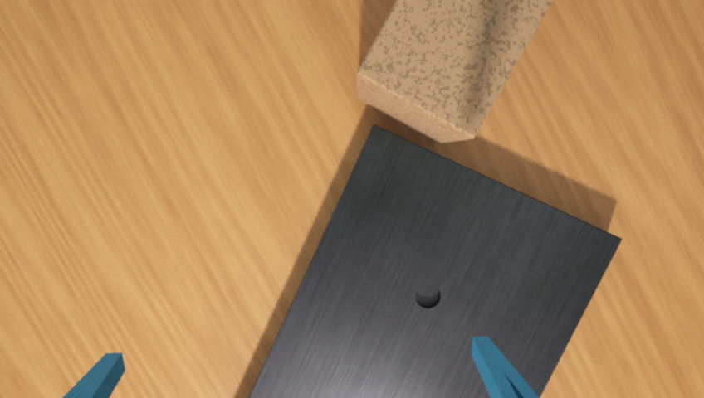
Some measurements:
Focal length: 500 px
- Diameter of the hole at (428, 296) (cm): 1.3
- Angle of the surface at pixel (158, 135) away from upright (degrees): 90
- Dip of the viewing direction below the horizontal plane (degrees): 85
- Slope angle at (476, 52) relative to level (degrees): 0
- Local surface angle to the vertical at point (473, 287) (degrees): 90
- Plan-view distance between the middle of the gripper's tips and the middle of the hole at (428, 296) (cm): 5.4
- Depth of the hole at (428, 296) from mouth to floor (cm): 0.4
